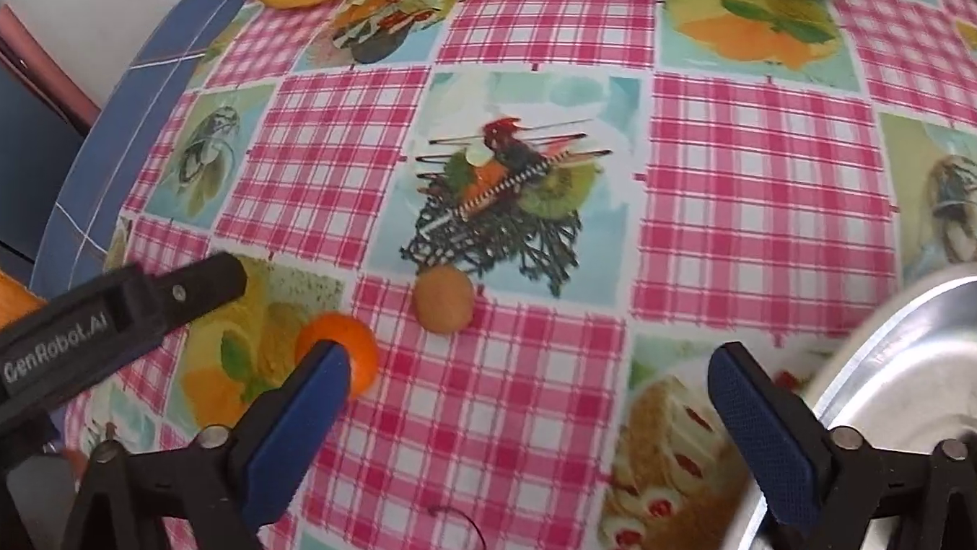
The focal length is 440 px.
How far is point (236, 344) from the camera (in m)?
0.197
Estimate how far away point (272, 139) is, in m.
0.256
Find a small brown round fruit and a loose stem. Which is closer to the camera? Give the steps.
Small brown round fruit: at (446, 302), depth ≈ 16.4 cm
Loose stem: at (477, 531), depth ≈ 14.0 cm
Compare the depths: 14.0 < 16.4
Closer to the camera: loose stem
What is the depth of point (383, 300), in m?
0.192
